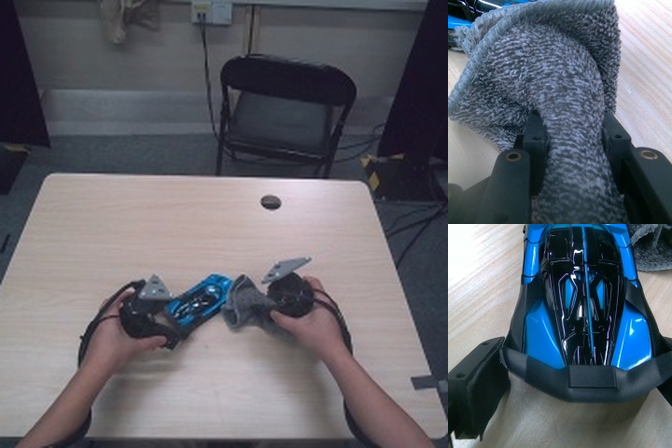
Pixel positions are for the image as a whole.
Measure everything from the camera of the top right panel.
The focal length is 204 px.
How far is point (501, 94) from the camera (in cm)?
8.8
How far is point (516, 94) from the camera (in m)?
0.09
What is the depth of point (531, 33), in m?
0.08
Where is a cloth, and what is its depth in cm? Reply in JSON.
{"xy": [554, 79], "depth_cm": 8.1}
